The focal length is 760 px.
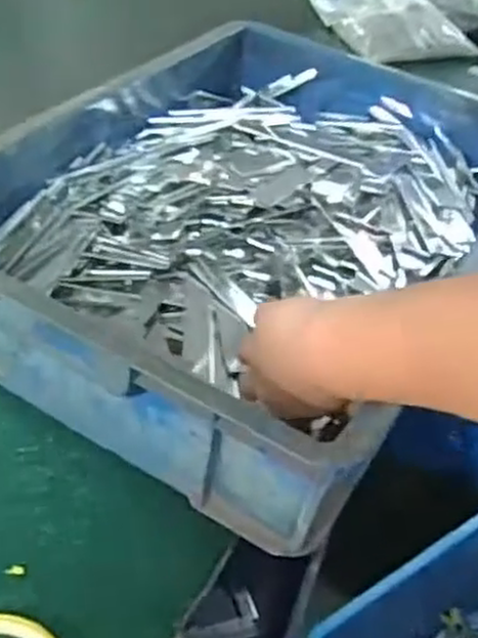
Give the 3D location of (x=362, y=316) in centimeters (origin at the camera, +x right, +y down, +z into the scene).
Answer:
(7.7, -0.1, 48.1)

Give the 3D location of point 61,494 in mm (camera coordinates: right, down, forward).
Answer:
(-128, 127, 548)

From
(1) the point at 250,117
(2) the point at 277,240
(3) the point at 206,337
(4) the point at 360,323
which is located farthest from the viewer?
(1) the point at 250,117

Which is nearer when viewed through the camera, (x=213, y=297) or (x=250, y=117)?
(x=213, y=297)

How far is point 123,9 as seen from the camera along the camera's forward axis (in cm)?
220.0

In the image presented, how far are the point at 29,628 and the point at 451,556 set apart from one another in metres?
1.02

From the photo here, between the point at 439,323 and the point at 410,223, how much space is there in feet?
1.16

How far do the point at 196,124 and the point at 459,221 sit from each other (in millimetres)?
294

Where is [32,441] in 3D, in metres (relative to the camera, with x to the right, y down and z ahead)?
(-0.161, 0.095, 0.587)

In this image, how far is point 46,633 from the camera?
467mm

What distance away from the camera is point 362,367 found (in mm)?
481

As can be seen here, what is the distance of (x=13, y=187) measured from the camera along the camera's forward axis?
69.6 cm

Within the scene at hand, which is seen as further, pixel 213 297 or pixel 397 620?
pixel 397 620

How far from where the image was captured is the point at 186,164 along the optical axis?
0.77 meters

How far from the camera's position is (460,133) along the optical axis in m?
0.89

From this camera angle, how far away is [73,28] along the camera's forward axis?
2.06m

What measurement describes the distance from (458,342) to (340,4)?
3.738 feet

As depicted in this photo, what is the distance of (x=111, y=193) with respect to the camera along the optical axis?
739mm

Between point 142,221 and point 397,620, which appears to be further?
point 397,620

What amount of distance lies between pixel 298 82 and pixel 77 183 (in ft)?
1.14

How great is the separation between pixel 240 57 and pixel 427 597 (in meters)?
0.94

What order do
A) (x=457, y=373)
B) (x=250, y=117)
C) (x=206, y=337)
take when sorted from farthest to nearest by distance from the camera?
1. (x=250, y=117)
2. (x=206, y=337)
3. (x=457, y=373)

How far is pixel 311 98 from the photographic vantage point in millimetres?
942
